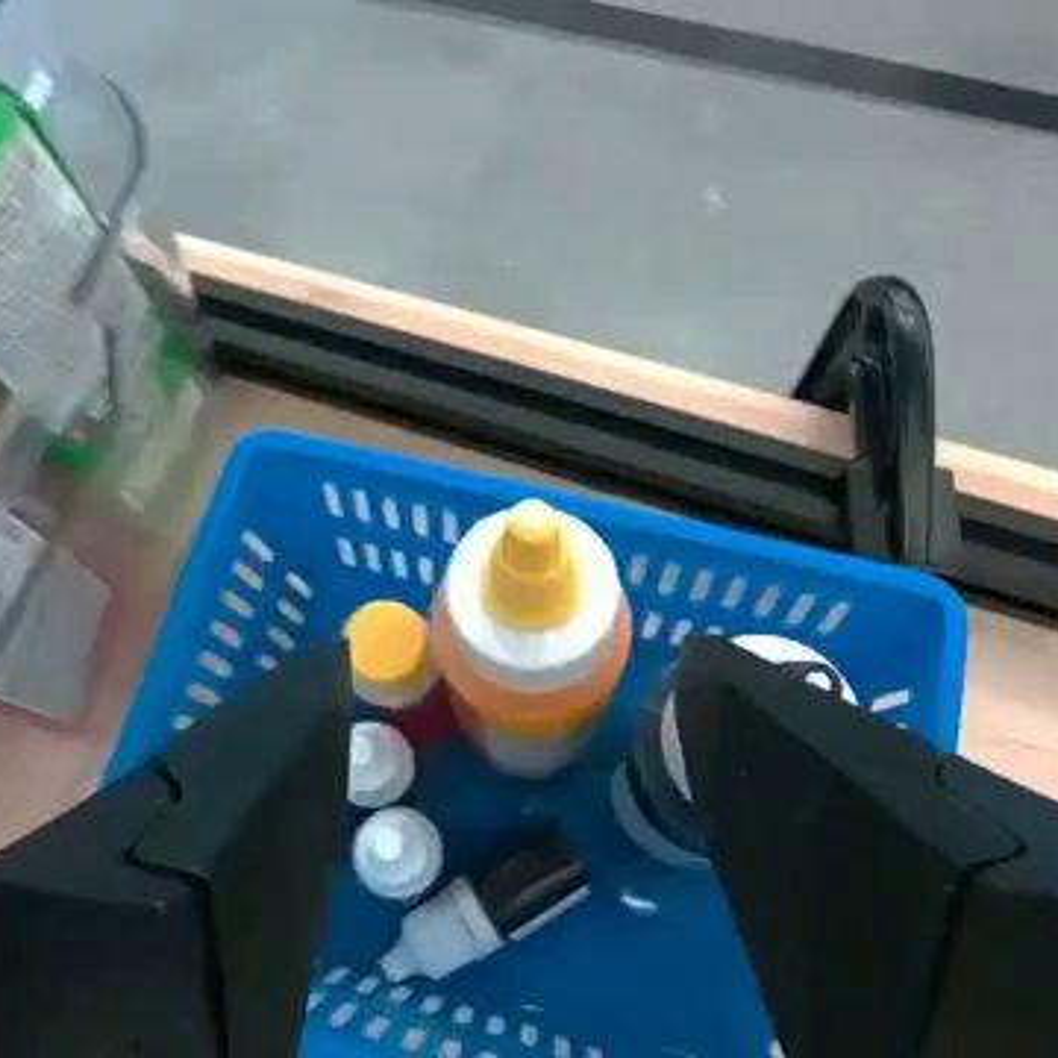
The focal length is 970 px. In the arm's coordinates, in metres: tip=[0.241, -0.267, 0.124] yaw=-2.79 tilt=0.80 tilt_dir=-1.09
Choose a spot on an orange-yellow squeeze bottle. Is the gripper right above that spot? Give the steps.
Orange-yellow squeeze bottle: at (530, 630)
Going straight down, the gripper lands at: (561, 829)
Offset right in the picture ≈ -0.002 m
Offset up in the picture ≈ 0.020 m
Picture right, in the arm's axes = (cos(yaw), sin(yaw)) = (cos(-2.79), sin(-2.79)) = (-0.939, -0.344)
Picture up, in the arm's axes = (-sin(yaw), cos(yaw)) = (0.344, -0.939)
Move = offset right × picture right + offset up × picture up = -0.002 × (-0.939, -0.344) + 0.020 × (0.344, -0.939) = (0.009, -0.018) m
New position = tip + move = (0.241, -0.267) + (0.009, -0.018) = (0.250, -0.285) m
Length of the move = √(0.009² + (-0.018)²) = 0.02012 m
Lined up (within 0.02 m)? 0.02012 ≥ 0.02, so no
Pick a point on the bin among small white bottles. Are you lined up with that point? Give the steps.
Bin among small white bottles: at (383, 809)
Going straight down, the gripper lands at: (561, 829)
Offset right in the picture ≈ -0.040 m
Offset up in the picture ≈ 0.004 m
Picture right, in the arm's axes = (cos(yaw), sin(yaw)) = (cos(-2.79), sin(-2.79)) = (-0.939, -0.344)
Picture up, in the arm's axes = (-sin(yaw), cos(yaw)) = (0.344, -0.939)
Move = offset right × picture right + offset up × picture up = -0.040 × (-0.939, -0.344) + 0.004 × (0.344, -0.939) = (0.039, 0.010) m
New position = tip + move = (0.241, -0.267) + (0.039, 0.010) = (0.280, -0.257) m
Length of the move = √(0.039² + 0.010²) = 0.040 m
Lined up (within 0.02 m)? 0.040 ≥ 0.02, so no
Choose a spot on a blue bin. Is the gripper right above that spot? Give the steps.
Blue bin: at (248, 530)
Going straight down, the gripper lands at: (561, 829)
Offset right in the picture ≈ -0.066 m
Offset up in the picture ≈ 0.059 m
Picture right, in the arm's axes = (cos(yaw), sin(yaw)) = (cos(-2.79), sin(-2.79)) = (-0.939, -0.344)
Picture up, in the arm's axes = (-sin(yaw), cos(yaw)) = (0.344, -0.939)
Move = offset right × picture right + offset up × picture up = -0.066 × (-0.939, -0.344) + 0.059 × (0.344, -0.939) = (0.082, -0.033) m
New position = tip + move = (0.241, -0.267) + (0.082, -0.033) = (0.323, -0.300) m
Length of the move = √(0.082² + (-0.033)²) = 0.088 m
Lined up (within 0.02 m)? 0.088 ≥ 0.02, so no
